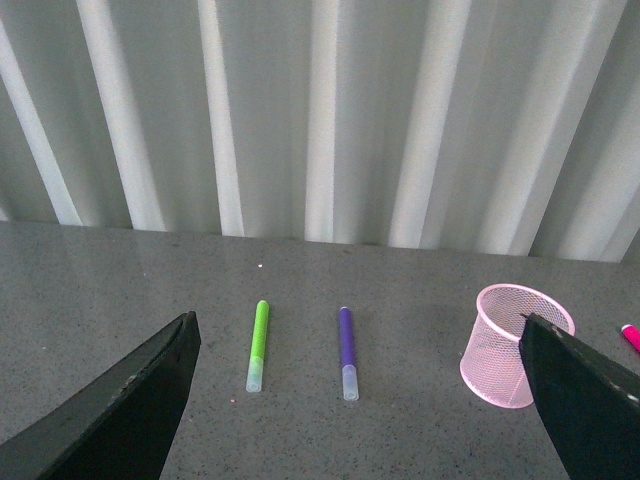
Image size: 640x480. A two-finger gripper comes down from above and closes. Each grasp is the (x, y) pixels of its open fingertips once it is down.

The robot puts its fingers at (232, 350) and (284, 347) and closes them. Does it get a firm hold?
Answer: Yes

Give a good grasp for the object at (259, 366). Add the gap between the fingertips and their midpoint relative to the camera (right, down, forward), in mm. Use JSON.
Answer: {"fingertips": [[244, 343], [274, 343]], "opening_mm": 35, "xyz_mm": [-71, 115, 469]}

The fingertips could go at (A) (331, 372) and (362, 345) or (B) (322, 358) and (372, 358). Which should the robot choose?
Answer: B

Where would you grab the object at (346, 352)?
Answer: [[331, 351], [362, 352]]

